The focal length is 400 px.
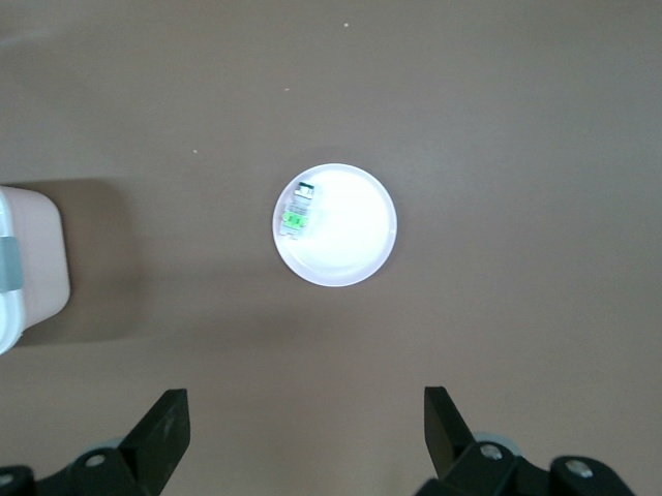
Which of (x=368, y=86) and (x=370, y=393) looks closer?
(x=368, y=86)

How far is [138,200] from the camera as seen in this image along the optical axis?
61.6 cm

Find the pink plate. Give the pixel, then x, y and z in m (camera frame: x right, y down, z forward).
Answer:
[358, 253], at (0.039, 0.006, 0.617)

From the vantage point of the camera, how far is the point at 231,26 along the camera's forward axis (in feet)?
1.931

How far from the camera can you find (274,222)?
1.977ft

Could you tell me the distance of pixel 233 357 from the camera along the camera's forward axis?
63.9 centimetres

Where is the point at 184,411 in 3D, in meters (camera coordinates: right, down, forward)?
(-0.054, 0.059, 0.146)

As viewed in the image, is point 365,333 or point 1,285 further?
point 365,333

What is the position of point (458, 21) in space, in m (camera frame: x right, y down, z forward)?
(0.185, -0.337, 0.585)

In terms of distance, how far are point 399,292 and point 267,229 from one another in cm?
22.8

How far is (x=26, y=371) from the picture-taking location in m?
0.645

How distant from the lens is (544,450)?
64.9 cm

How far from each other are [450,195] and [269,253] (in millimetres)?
292

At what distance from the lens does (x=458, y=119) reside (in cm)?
59.9

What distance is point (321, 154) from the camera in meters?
0.607

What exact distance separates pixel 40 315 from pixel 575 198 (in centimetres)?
79.8

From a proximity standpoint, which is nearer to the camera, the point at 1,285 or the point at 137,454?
the point at 137,454

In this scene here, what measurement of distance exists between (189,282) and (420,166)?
40.0 centimetres
